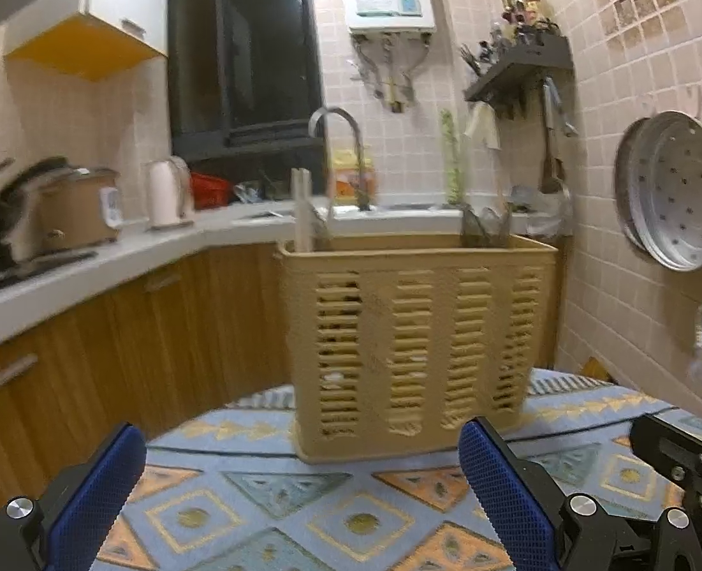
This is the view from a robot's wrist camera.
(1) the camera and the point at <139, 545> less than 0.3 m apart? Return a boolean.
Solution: true
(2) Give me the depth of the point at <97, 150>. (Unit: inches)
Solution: approximately 50.1 in
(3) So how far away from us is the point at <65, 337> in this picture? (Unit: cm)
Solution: approximately 48.3 cm
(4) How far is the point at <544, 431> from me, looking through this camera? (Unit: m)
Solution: approximately 0.280 m
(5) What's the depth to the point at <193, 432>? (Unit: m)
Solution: approximately 0.279 m
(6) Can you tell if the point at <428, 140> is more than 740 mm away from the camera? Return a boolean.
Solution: true
